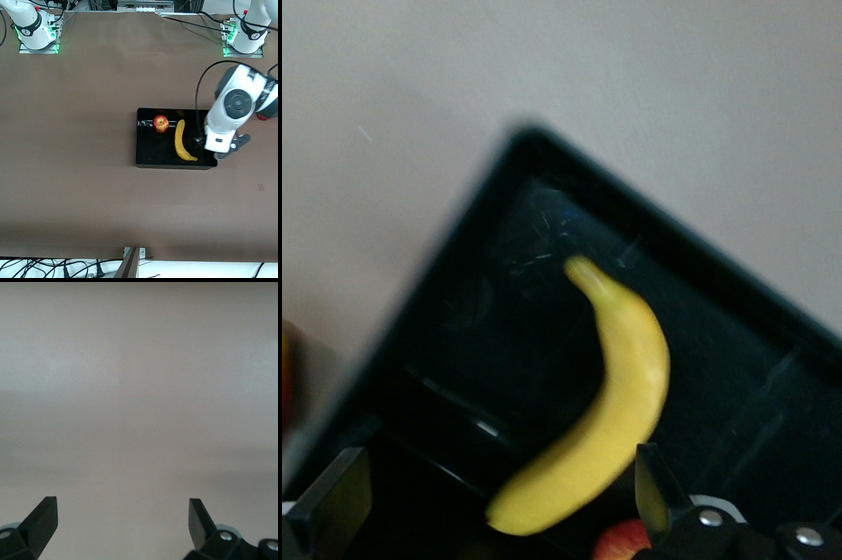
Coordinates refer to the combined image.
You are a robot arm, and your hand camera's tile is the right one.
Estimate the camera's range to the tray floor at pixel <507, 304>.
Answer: about 29.9 cm
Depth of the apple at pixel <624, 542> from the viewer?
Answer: about 30.7 cm
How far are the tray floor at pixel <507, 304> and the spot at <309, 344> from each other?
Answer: about 14.7 cm
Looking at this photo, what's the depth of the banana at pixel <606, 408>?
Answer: about 27.6 cm
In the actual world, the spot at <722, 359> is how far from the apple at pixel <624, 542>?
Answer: about 14.1 cm
